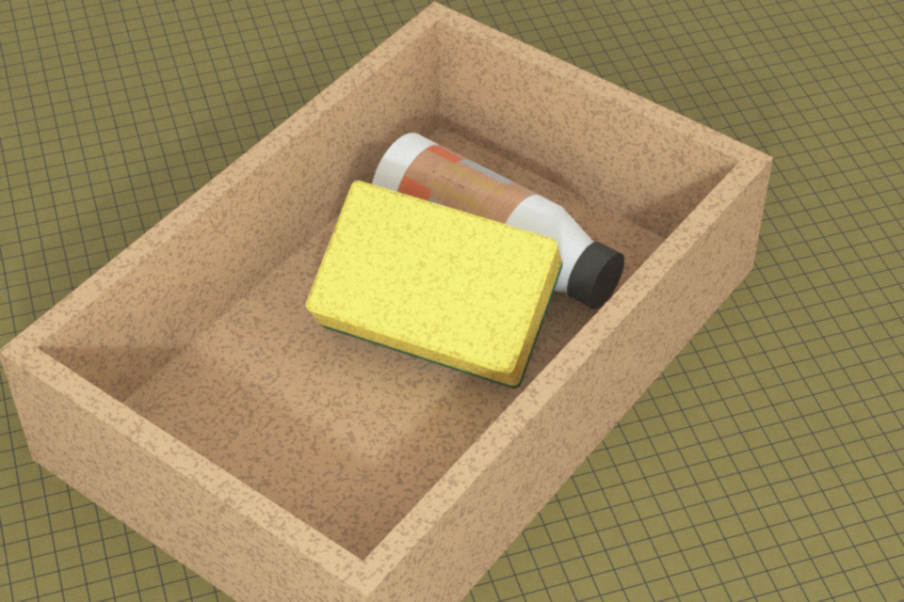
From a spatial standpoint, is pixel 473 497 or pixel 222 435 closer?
pixel 473 497

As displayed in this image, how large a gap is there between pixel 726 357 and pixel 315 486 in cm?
20.6

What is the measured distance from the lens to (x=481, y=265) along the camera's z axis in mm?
744

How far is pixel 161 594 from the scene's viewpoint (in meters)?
0.694

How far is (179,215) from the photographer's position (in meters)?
0.743

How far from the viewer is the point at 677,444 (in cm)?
74.7

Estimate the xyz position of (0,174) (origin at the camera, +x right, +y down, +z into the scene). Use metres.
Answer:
(-0.240, -0.067, 0.872)

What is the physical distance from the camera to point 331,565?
615 mm

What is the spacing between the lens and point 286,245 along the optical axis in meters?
0.818

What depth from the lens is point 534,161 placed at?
86.0 centimetres

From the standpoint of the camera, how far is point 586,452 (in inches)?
29.07

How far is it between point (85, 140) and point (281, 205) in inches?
6.10

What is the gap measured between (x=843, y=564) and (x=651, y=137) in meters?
0.224

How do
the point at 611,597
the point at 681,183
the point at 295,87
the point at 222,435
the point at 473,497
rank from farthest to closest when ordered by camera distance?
the point at 295,87, the point at 681,183, the point at 222,435, the point at 611,597, the point at 473,497

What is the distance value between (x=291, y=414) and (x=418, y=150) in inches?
5.94

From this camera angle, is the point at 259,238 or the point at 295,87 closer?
the point at 259,238

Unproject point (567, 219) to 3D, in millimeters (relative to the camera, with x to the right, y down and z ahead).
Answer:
(55, -39, 787)

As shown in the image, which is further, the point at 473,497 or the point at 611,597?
the point at 611,597

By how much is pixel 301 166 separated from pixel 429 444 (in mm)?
154

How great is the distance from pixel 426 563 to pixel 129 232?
0.290 m

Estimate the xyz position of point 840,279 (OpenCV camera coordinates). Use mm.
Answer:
(193, -11, 816)

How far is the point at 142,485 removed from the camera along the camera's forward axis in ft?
2.226

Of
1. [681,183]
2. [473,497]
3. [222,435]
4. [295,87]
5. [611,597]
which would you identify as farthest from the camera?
[295,87]
